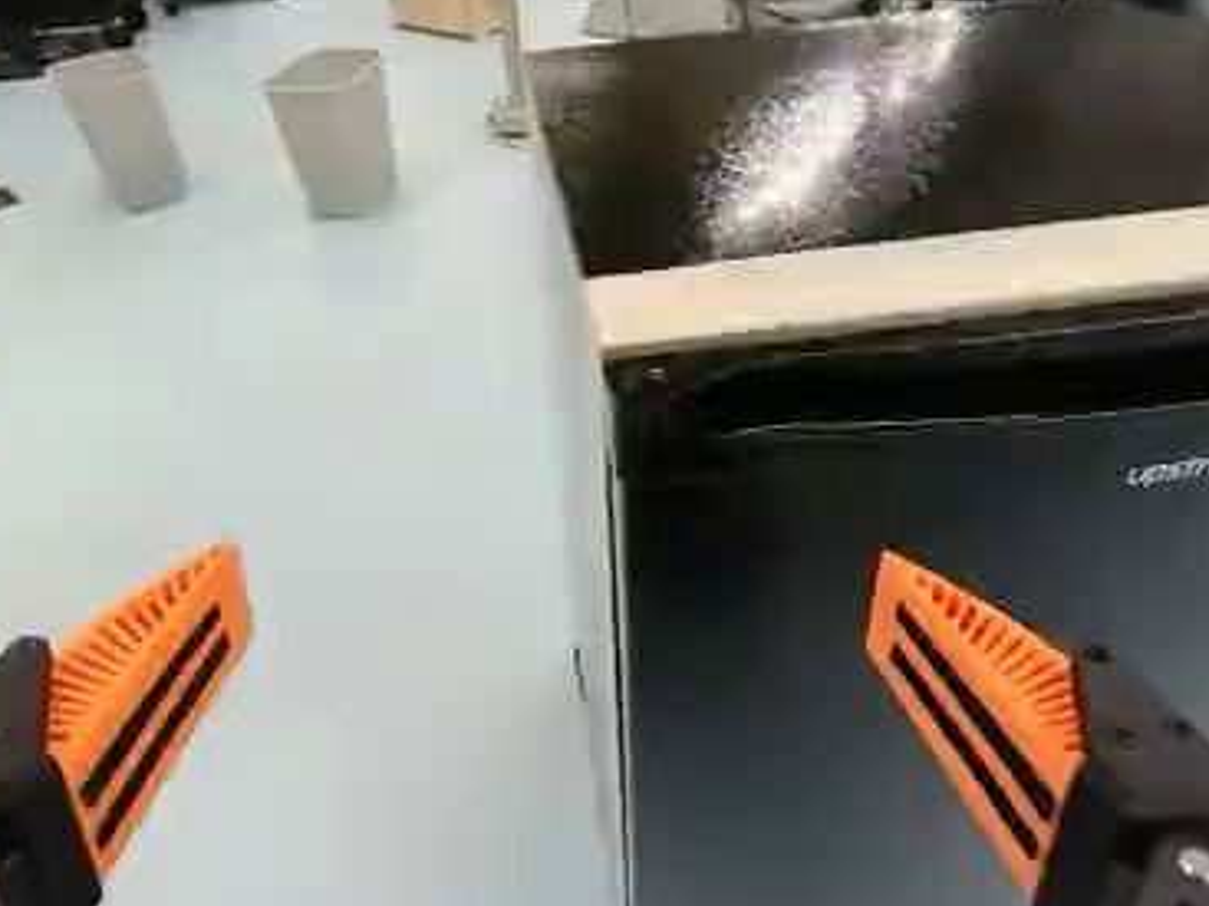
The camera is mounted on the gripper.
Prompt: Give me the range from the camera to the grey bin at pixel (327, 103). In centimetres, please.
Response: about 194.3 centimetres

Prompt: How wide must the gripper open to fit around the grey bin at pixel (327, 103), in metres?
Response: about 0.267 metres

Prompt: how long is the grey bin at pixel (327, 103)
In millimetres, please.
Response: about 439 millimetres

